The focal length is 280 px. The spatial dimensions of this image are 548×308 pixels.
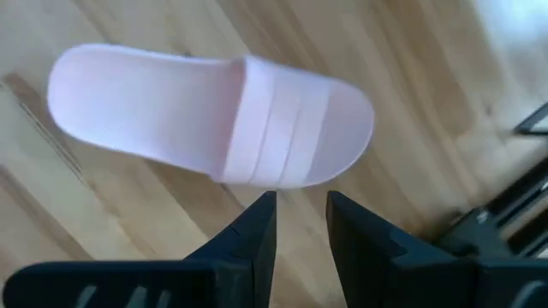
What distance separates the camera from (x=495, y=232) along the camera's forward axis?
27.9cm

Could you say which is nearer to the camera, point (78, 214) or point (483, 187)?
point (78, 214)

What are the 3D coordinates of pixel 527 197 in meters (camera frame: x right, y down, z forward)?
(0.270, 0.046, 0.297)

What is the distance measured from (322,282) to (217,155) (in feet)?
0.560

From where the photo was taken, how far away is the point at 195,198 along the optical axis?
0.252 meters

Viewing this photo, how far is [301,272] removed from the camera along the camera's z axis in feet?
0.920

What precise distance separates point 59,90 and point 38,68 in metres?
0.024

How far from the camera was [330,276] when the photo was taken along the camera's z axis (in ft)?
0.940

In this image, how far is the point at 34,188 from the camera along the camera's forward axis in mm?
228

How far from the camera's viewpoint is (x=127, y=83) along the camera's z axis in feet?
0.738

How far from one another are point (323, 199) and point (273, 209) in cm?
19.6

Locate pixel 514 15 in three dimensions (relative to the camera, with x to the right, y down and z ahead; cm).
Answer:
(24.4, -14.5, 28.4)

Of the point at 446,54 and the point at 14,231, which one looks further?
the point at 446,54

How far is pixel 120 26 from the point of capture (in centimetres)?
22.4

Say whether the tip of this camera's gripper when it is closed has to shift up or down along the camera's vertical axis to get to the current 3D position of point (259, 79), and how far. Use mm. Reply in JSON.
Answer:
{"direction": "up", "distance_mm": 81}

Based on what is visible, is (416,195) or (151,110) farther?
(416,195)

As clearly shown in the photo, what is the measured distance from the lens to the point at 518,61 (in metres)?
0.292

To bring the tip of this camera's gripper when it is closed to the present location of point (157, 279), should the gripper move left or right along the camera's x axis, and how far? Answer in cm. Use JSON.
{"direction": "left", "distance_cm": 2.5}

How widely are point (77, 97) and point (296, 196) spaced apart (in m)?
0.206

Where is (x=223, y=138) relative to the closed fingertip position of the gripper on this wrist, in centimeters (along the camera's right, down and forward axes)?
(-5.9, -3.3, 13.5)

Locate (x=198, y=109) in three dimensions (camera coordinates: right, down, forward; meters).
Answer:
(-0.070, -0.040, 0.238)

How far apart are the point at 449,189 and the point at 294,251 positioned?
0.180 metres

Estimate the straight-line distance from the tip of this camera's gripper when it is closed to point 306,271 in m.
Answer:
0.200

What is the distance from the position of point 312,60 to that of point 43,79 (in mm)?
224

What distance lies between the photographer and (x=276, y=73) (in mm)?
234
